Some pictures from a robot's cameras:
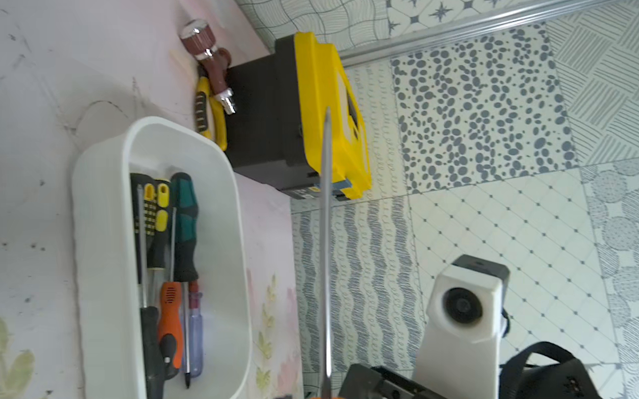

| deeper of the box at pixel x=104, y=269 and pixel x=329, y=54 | pixel x=329, y=54 |
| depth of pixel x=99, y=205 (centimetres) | 24.7 |
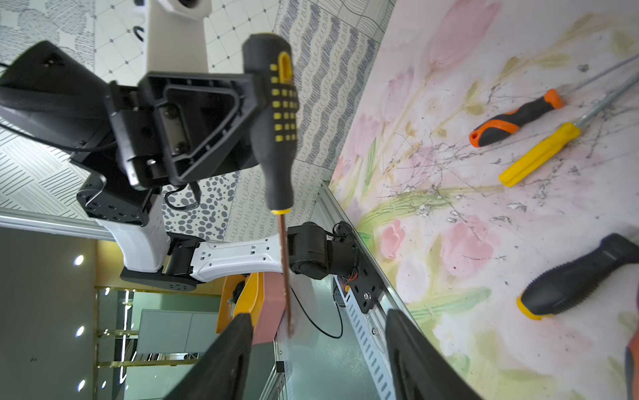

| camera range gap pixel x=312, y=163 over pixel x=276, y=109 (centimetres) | 56.8 |
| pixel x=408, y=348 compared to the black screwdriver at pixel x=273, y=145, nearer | pixel x=408, y=348 |
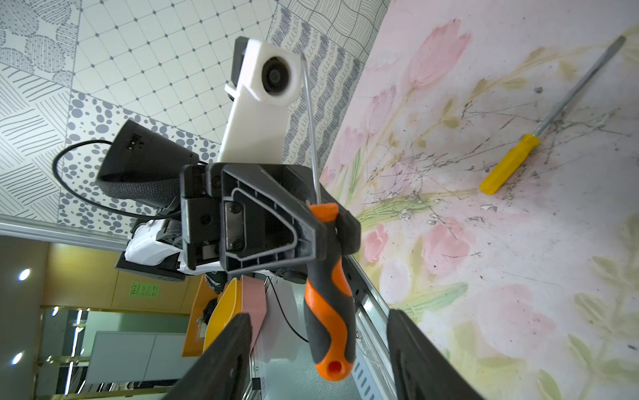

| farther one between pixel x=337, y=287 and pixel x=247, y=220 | pixel x=247, y=220 |
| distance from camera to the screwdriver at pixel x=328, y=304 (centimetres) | 10.9 |
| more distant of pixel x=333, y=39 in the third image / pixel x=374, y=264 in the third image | pixel x=333, y=39 in the third image |
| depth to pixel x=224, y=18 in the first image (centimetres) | 58.4 |
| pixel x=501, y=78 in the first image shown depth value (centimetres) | 76.5 |
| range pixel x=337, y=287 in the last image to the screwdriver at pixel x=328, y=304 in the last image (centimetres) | 0.8 |
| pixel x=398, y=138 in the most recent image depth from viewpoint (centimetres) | 42.0 |
